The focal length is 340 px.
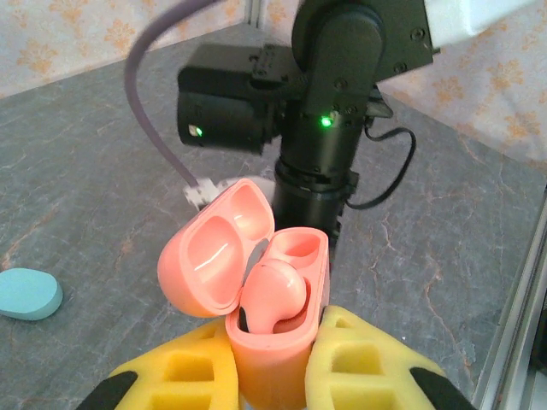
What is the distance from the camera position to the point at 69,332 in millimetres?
301

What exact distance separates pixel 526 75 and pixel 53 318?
747 millimetres

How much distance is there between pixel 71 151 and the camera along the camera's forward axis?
0.446 meters

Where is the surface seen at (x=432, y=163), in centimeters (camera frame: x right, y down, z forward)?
(26.4, -6.8, 54.0)

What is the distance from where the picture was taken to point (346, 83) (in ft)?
0.568

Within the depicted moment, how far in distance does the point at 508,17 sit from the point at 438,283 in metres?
0.453

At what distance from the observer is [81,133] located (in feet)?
1.544

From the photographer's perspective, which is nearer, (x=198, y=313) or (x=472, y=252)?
(x=198, y=313)

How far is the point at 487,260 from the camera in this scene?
42.6 centimetres

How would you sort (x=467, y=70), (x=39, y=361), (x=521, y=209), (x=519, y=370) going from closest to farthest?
(x=39, y=361)
(x=519, y=370)
(x=521, y=209)
(x=467, y=70)

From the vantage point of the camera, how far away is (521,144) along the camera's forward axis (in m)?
0.610

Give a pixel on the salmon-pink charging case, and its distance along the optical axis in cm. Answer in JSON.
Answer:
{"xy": [278, 337], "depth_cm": 7.0}

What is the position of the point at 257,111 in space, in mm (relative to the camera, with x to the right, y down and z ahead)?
(-8, -61, 217)

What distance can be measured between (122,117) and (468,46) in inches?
23.41

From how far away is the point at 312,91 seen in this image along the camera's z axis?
18.6 cm

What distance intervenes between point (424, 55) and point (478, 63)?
0.546 metres

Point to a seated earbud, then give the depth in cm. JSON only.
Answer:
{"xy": [273, 295], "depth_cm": 7.3}

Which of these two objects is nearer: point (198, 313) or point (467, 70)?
point (198, 313)

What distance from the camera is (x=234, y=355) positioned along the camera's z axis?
72 mm
